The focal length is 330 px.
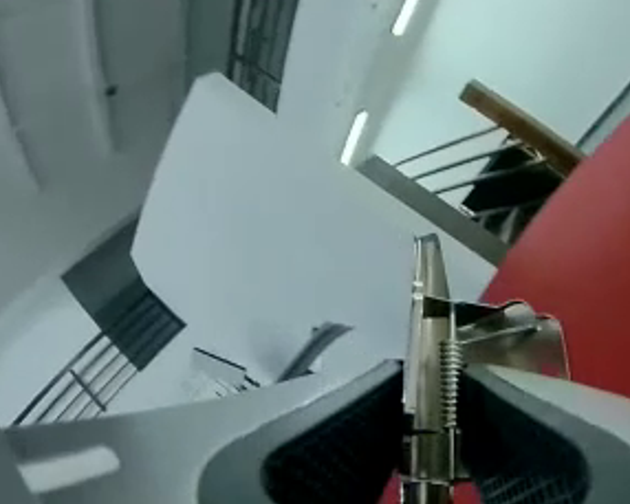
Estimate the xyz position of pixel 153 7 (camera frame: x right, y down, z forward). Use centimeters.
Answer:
(-273.3, -348.9, 441.9)

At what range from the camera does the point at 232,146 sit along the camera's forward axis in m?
1.43

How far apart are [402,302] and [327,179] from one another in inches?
22.43

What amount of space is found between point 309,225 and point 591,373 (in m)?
1.22

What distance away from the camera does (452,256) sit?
108.0 centimetres

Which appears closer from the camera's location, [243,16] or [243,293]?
[243,293]

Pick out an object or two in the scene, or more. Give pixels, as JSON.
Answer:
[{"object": "clip", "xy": [428, 377]}]

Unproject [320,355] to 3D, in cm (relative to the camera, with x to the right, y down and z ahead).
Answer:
(0.8, 32.8, 108.4)

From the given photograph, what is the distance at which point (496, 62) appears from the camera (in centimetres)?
273.2

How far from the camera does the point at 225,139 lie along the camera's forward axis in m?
1.44

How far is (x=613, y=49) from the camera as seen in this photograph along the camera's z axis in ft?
6.23

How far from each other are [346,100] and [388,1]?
4.073 ft

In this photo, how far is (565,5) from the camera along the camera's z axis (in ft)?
6.44

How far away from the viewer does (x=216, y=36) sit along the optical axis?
5.17m

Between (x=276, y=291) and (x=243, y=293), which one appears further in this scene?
(x=243, y=293)

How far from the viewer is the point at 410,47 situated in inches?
127.00

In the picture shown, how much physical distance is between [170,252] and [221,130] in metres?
1.84

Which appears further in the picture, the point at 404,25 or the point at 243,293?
the point at 404,25
